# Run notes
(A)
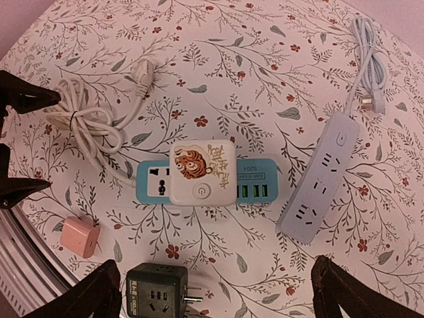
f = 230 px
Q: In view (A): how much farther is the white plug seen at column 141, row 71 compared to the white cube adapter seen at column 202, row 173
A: 10.2 cm
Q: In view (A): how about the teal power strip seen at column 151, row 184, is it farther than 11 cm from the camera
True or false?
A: true
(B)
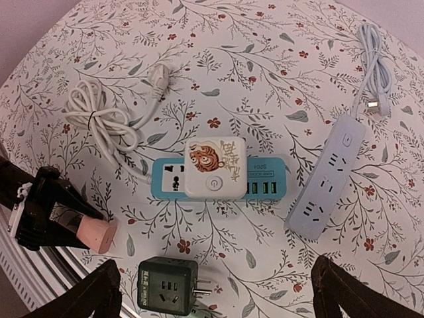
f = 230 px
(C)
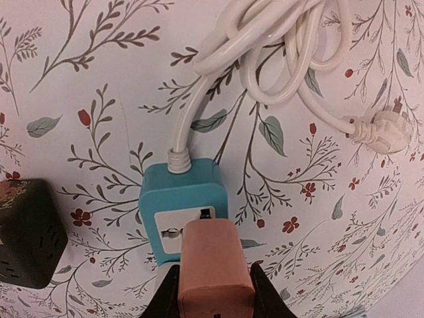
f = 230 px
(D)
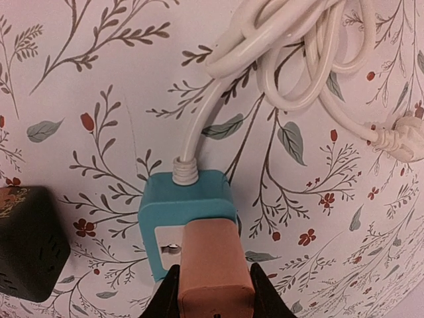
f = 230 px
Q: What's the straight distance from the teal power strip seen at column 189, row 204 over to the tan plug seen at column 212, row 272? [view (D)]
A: 3.8 cm
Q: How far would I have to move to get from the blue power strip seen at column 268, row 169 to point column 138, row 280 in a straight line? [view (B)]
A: 18.9 cm
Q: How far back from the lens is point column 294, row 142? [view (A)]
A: 28.3 cm
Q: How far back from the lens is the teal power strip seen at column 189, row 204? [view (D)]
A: 10.3 cm
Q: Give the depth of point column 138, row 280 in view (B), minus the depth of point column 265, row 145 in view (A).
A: -7.8 cm
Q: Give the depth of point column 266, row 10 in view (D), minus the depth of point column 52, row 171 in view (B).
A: -14.2 cm
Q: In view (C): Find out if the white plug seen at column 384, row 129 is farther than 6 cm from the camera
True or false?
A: true
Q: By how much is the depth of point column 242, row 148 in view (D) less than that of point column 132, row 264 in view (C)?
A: 4.4 cm
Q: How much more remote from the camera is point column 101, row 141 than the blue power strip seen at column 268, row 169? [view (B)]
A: 4.2 cm
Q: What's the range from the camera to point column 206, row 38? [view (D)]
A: 10.3 cm
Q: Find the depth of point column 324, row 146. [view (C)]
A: 15.3 cm
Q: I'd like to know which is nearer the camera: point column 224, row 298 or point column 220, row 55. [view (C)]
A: point column 224, row 298
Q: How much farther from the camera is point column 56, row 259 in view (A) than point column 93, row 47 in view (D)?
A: 15.4 cm
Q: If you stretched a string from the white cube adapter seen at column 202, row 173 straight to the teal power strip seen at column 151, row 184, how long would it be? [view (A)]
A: 8.7 cm
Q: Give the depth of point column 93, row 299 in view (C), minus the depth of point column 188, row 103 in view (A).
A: -11.3 cm
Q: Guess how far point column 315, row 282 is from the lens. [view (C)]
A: 22.9 cm
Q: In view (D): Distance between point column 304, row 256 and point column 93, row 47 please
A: 21.4 cm
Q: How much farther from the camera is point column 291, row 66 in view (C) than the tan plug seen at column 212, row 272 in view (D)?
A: 5.2 cm
